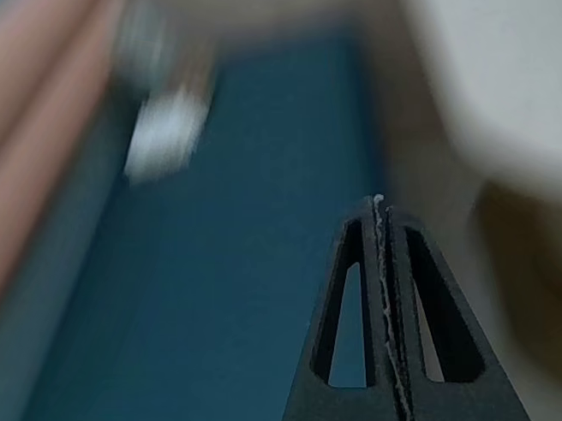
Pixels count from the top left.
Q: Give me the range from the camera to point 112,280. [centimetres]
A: 92.9 cm
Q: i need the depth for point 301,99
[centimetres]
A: 118.1 cm
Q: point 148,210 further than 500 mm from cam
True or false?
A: True
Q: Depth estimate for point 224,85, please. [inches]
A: 52.0 in
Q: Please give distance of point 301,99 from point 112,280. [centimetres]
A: 53.2 cm
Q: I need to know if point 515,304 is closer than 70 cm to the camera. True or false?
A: False
